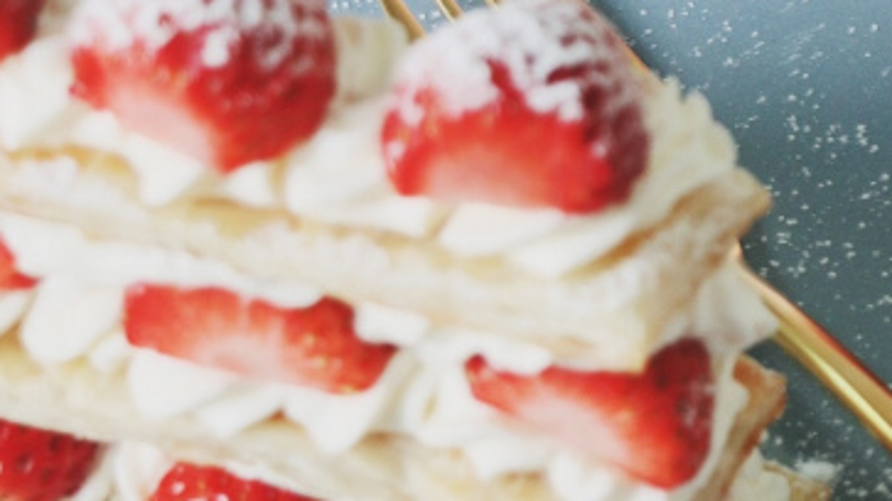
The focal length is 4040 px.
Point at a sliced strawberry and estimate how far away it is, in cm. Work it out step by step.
Pixel: (517, 111)
Edges: (384, 119), (640, 106)
Size in pixels = sqrt((640 - 384)^2 + (119 - 106)^2) = 256 px
Physical size: about 3.0 cm
Depth = focal length * physical size / size in pixels = 4040 * 3.0 / 256 = 47.3 cm
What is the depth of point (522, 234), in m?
0.469
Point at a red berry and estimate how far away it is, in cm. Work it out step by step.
Pixel: (210, 45)
Edges: (72, 35), (335, 55)
Size in pixels = sqrt((335 - 72)^2 + (55 - 35)^2) = 264 px
Physical size: about 3.1 cm
Depth = focal length * physical size / size in pixels = 4040 * 3.1 / 264 = 47.4 cm
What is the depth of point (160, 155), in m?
0.479
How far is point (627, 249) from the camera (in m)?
0.473
